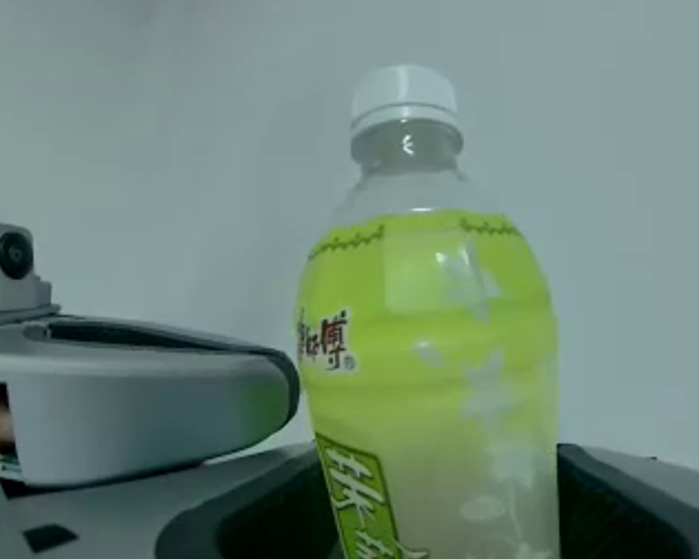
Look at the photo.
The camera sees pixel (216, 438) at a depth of 8.8 cm.
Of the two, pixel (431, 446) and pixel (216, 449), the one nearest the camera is pixel (431, 446).
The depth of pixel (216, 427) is 8.7 cm.
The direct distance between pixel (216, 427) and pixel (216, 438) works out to 0.3 cm.
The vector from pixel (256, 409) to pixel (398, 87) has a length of 9.4 cm.
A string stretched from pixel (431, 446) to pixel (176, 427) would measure 6.4 cm.
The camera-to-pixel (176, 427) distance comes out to 8.0 cm.
